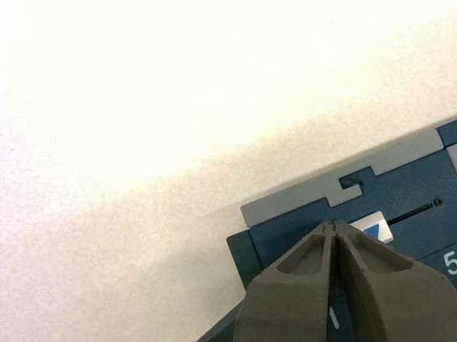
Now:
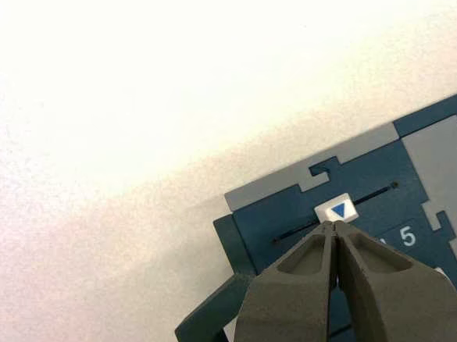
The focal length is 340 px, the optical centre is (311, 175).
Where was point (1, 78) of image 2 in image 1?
[7, 71]
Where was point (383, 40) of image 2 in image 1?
[418, 39]
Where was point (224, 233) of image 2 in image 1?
[239, 251]
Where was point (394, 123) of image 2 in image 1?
[437, 130]
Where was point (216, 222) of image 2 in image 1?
[229, 238]
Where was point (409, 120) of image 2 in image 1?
[456, 127]
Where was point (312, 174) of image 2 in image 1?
[343, 187]
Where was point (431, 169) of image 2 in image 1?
out of view
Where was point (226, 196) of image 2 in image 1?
[242, 208]
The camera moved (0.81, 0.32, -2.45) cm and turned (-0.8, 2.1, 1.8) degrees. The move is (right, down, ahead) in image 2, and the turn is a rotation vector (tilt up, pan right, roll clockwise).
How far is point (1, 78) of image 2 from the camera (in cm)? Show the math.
In image 1: (7, 71)
Lens distortion: small
Corrected for the turn = (7, 71) rotated by (0.8, -2.1, -1.8) degrees = (-21, 72)
Parallax in x = -21 − 1 = -22 px
Pixels from centre = -21 − 311 = -332 px
Depth = (focal length × move right − pixels from centre × move ahead) ÷ parallax = (340 × 0.81 − (-332) × (-2.45)) ÷ (-22) = (275.4 − 813.4) ÷ (-22) = -538 ÷ (-22) = 24.5 cm
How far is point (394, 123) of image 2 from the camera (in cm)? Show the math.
In image 1: (437, 130)
Lens distortion: small
Corrected for the turn = (437, 130) rotated by (0.8, -2.1, -1.8) degrees = (422, 122)
Parallax in x = 422 − 394 = 28 px
Pixels from centre = 422 − 311 = 111 px
Depth = (focal length × move right − pixels from centre × move ahead) ÷ parallax = (340 × 0.81 − 111 × (-2.45)) ÷ 28 = (275.4 − (-271.95)) ÷ 28 = 547.35 ÷ 28 = 19.5 cm
